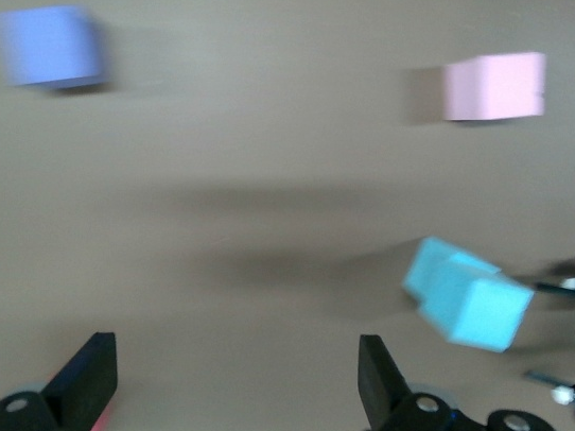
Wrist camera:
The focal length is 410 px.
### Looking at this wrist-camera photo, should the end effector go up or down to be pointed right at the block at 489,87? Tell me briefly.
The answer is up.

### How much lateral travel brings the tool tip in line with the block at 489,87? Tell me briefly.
It comes to 23.0 centimeters right.

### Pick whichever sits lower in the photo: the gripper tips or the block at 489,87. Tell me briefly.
The gripper tips are lower in the photo.

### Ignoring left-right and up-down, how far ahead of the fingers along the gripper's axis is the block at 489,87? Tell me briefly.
25.0 centimeters in the pointing direction.

